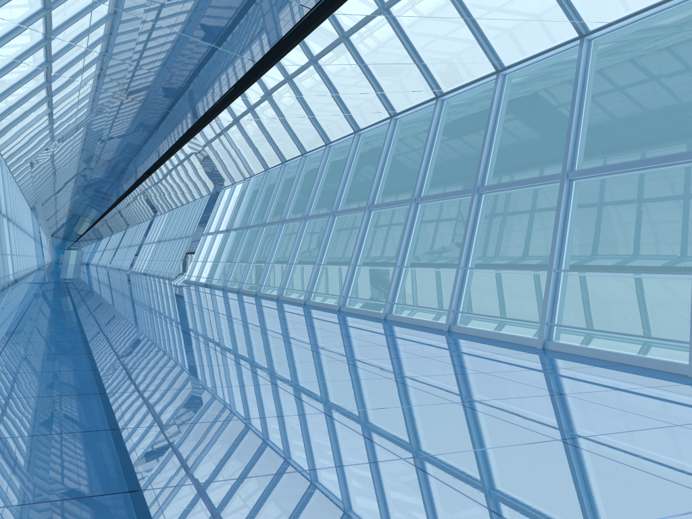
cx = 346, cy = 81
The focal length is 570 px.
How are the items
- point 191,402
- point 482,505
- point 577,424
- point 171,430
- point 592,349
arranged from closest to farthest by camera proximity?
point 482,505
point 171,430
point 577,424
point 191,402
point 592,349

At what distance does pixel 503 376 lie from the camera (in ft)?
16.7

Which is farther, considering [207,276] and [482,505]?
[207,276]

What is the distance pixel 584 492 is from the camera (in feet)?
7.98

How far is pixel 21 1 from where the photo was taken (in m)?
7.76

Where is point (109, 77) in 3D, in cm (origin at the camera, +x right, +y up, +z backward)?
(-414, 7, -1000)

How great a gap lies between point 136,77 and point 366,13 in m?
5.01

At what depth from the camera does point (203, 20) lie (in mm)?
7090

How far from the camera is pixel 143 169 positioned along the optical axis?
17.8 metres

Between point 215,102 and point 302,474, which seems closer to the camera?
point 302,474

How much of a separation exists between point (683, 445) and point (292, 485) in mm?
2257

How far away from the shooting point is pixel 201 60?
8.34m

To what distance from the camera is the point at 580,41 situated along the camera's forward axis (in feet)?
29.6

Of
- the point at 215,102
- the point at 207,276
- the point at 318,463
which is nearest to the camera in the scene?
the point at 318,463

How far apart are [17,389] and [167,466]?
207 cm

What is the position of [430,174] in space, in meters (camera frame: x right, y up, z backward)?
(6.30, -6.95, -42.86)

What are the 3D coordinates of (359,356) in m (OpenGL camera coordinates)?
(0.14, -2.88, -5.99)

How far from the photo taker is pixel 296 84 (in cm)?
939

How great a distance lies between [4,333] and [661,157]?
813 centimetres

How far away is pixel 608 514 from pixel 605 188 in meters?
55.0

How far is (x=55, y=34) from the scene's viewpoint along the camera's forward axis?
340 inches

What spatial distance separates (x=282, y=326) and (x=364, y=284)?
89.9ft

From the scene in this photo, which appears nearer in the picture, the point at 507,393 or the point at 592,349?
the point at 507,393
